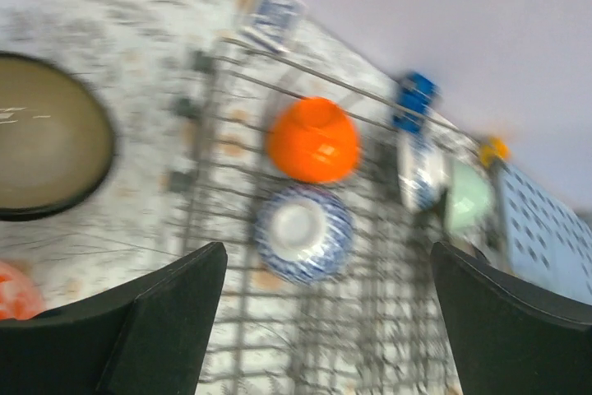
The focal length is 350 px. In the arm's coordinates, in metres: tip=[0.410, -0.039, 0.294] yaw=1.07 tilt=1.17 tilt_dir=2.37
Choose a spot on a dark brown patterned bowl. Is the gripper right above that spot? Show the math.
Dark brown patterned bowl: at (49, 127)
Where the gripper would land: (191, 265)
Offset right in the picture: about -0.128 m
Offset up in the picture: about 0.099 m
Picture right, in the arm's axes = (cos(yaw), sin(yaw)) = (cos(1.07), sin(1.07)) = (0.480, 0.877)
Picture up, in the arm's axes = (-sin(yaw), cos(yaw)) = (-0.877, 0.480)
Move = offset right * picture right + offset up * picture up = -0.128 * (0.480, 0.877) + 0.099 * (-0.877, 0.480) = (-0.148, -0.065) m
Target = tip + move = (0.410, -0.039) + (-0.148, -0.065) = (0.262, -0.104) m
Length of the move = sqrt((-0.148)^2 + (-0.065)^2) = 0.162 m
Lined up (within 0.02 m)? 0.162 >= 0.02, so no
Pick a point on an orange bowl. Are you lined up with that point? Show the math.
Orange bowl: at (312, 144)
Where the gripper would land: (191, 265)
Offset right in the picture: about 0.101 m
Offset up in the picture: about 0.134 m
Picture right, in the arm's axes = (cos(yaw), sin(yaw)) = (cos(1.07), sin(1.07)) = (0.480, 0.877)
Picture up, in the arm's axes = (-sin(yaw), cos(yaw)) = (-0.877, 0.480)
Move = offset right * picture right + offset up * picture up = 0.101 * (0.480, 0.877) + 0.134 * (-0.877, 0.480) = (-0.069, 0.153) m
Target = tip + move = (0.410, -0.039) + (-0.069, 0.153) = (0.341, 0.114) m
Length of the move = sqrt((-0.069)^2 + 0.153^2) = 0.168 m
Lined up (within 0.02 m)? 0.168 >= 0.02, so no
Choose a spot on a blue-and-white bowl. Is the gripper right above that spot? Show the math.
Blue-and-white bowl: at (303, 236)
Where the gripper would land: (191, 265)
Offset right in the picture: about 0.090 m
Offset up in the picture: about 0.030 m
Picture right, in the arm's axes = (cos(yaw), sin(yaw)) = (cos(1.07), sin(1.07)) = (0.480, 0.877)
Picture up, in the arm's axes = (-sin(yaw), cos(yaw)) = (-0.877, 0.480)
Move = offset right * picture right + offset up * picture up = 0.090 * (0.480, 0.877) + 0.030 * (-0.877, 0.480) = (0.017, 0.093) m
Target = tip + move = (0.410, -0.039) + (0.017, 0.093) = (0.427, 0.054) m
Length of the move = sqrt(0.017^2 + 0.093^2) = 0.095 m
Lined up (within 0.02 m)? 0.095 >= 0.02, so no
